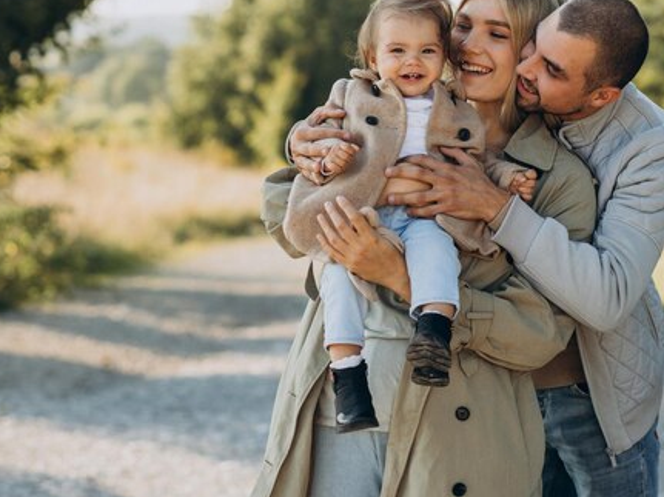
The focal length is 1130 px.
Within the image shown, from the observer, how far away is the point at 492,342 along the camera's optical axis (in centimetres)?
261

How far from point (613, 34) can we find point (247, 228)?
2022 cm

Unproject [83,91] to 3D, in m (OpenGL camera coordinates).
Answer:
(-2.81, 1.78, -12.83)

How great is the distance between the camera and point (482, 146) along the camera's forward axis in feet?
9.47

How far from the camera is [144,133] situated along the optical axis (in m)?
41.0

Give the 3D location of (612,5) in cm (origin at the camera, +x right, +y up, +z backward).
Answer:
(69, 60, -277)

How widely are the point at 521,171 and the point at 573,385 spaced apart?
632mm

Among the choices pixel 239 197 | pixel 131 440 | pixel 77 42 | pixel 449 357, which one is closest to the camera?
pixel 449 357

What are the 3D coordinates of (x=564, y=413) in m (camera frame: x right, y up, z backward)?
(0.63, -0.44, -3.01)

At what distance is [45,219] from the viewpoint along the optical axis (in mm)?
12833

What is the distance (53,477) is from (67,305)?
5.90 m

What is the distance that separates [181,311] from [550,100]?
9.76 metres

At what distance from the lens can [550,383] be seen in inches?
117

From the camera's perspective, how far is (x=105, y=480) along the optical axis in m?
6.15

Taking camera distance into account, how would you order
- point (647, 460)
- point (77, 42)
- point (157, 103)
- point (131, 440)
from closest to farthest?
point (647, 460), point (131, 440), point (77, 42), point (157, 103)

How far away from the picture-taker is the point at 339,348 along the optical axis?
268 cm

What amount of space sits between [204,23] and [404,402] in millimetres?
39162

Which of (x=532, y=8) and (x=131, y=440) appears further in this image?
(x=131, y=440)

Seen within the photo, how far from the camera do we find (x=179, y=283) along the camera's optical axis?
47.4 ft

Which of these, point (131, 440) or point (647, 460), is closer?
point (647, 460)

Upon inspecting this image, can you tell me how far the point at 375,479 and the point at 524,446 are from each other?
1.20 feet

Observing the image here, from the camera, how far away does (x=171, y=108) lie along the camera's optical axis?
38938 millimetres
